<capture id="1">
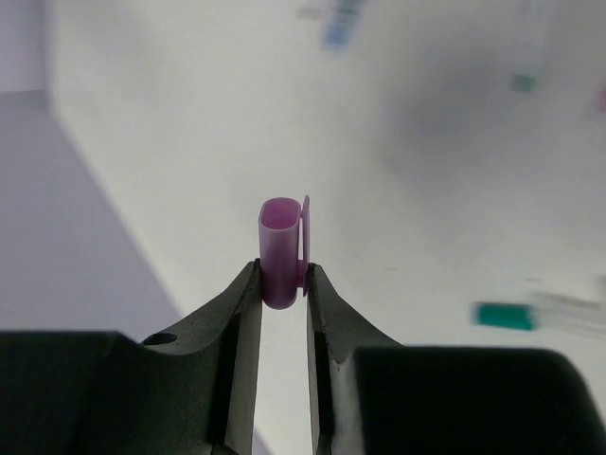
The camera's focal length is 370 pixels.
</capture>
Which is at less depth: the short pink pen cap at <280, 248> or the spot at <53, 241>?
the short pink pen cap at <280, 248>
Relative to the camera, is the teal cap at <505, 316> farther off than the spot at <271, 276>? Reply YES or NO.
YES
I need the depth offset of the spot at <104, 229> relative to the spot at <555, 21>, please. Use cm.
39.3 cm
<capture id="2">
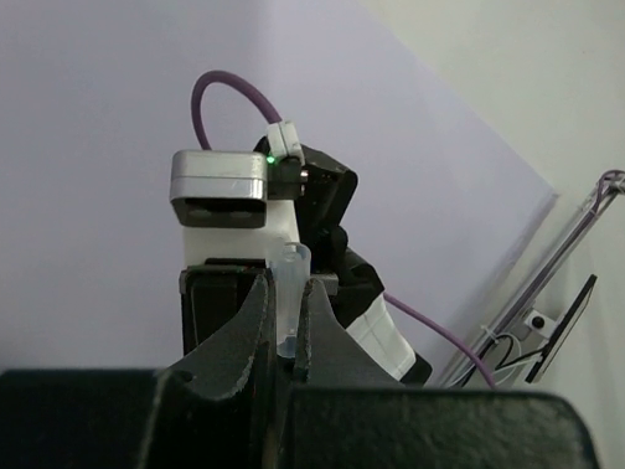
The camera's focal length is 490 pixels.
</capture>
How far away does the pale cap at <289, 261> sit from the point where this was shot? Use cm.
14.2 cm
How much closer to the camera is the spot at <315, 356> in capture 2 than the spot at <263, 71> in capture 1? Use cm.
18.4 cm
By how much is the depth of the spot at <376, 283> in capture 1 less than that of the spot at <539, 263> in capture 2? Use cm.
70.0 cm
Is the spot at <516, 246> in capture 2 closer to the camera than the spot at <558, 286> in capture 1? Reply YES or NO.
NO
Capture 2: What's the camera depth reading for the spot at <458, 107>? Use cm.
93.1 cm
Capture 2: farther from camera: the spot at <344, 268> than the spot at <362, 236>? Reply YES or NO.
NO
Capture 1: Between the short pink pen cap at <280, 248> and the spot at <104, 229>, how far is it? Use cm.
50.8 cm
